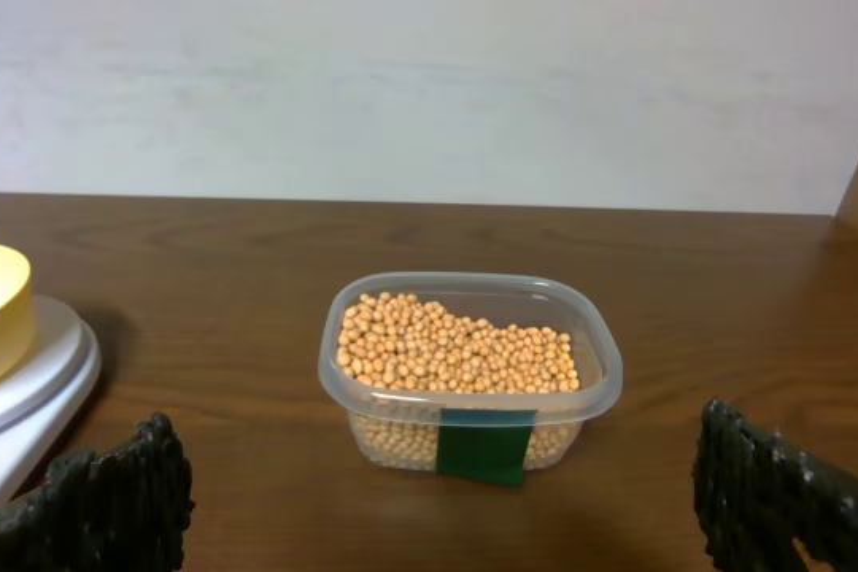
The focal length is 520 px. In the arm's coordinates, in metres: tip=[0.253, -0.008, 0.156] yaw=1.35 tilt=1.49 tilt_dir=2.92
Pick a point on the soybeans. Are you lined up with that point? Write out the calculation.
Soybeans: pixel (458, 350)
Spot straight below the gripper: below the image
Offset right in the image: about 0.020 m
Offset up in the image: about 0.176 m
Image right, in the arm's axes = (cos(yaw), sin(yaw)) = (cos(1.35), sin(1.35)) = (0.219, 0.976)
Image up, in the arm's axes = (-sin(yaw), cos(yaw)) = (-0.976, 0.219)
Move = offset right * image right + offset up * image up = 0.020 * (0.219, 0.976) + 0.176 * (-0.976, 0.219) = (-0.167, 0.058) m
New position = tip + move = (0.253, -0.008) + (-0.167, 0.058) = (0.086, 0.050) m
Distance to move = sqrt((-0.167)^2 + 0.058^2) = 0.177 m
Lined up (within 0.02 m)? 0.177 >= 0.02, so no
